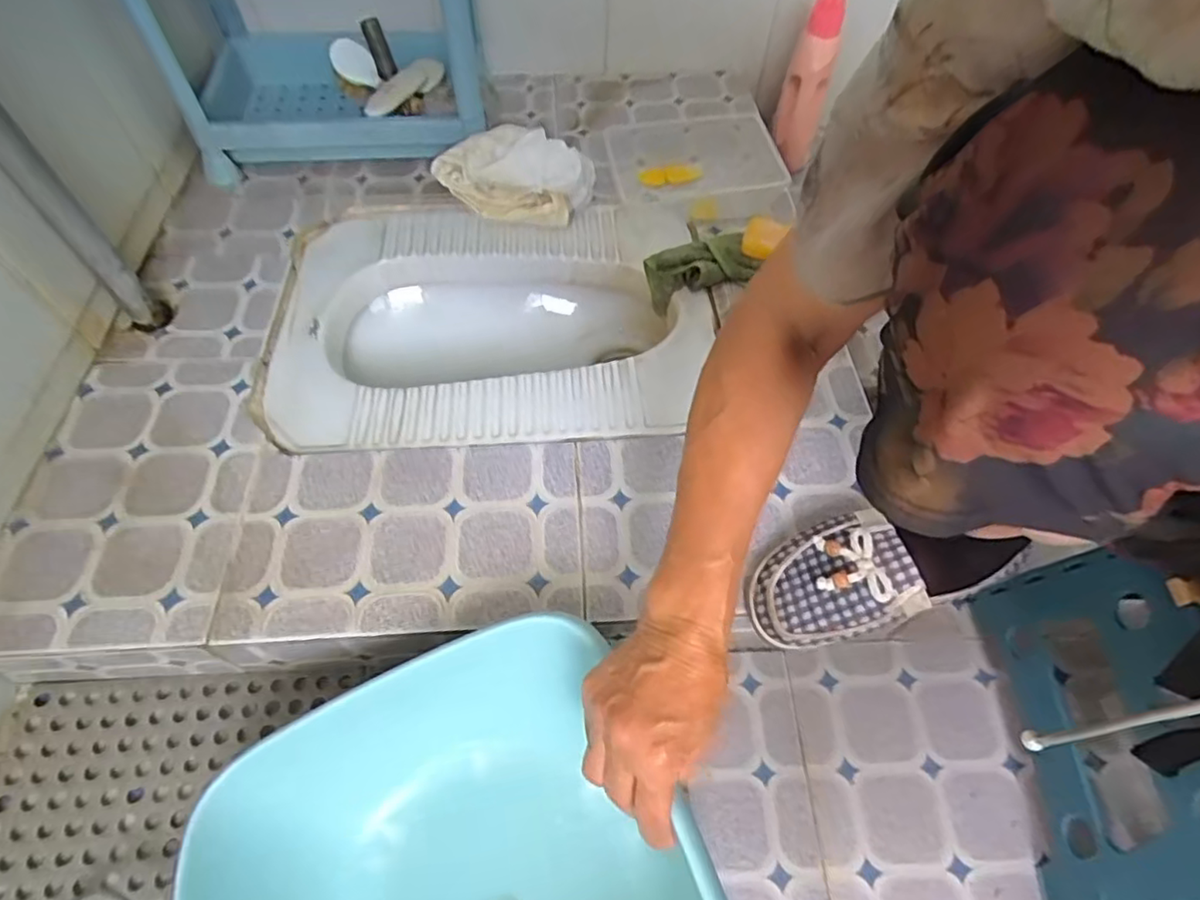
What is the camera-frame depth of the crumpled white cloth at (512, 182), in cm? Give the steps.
Edges: (430, 164), (593, 186)
Real span across the view ≈ 20.8 cm
Apparent span = √((593 − 430)² + (186 − 164)²) = 164 px
Focal length ≈ 620 px
Distance = focal length × real span / apparent span = 620 × 20.8 / 164 = 78.6 cm
